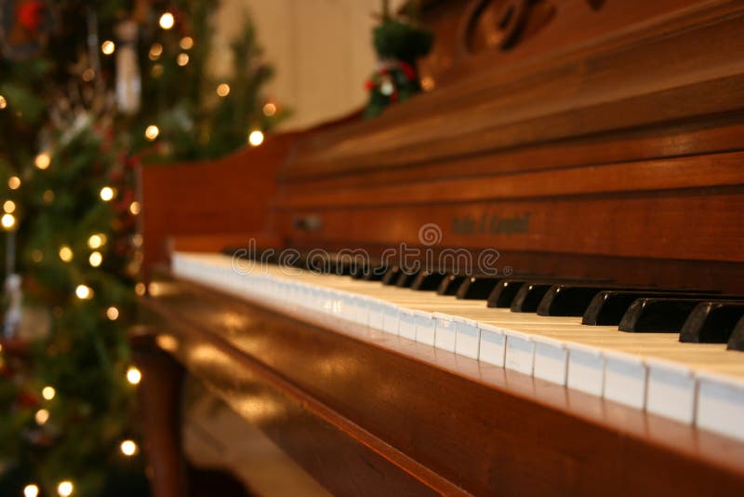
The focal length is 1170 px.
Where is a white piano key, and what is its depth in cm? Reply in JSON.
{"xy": [670, 390], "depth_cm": 44.4}
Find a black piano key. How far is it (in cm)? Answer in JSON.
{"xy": [624, 300], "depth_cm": 57.0}
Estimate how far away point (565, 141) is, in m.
0.800
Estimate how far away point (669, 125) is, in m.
0.695
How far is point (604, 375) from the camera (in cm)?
47.4
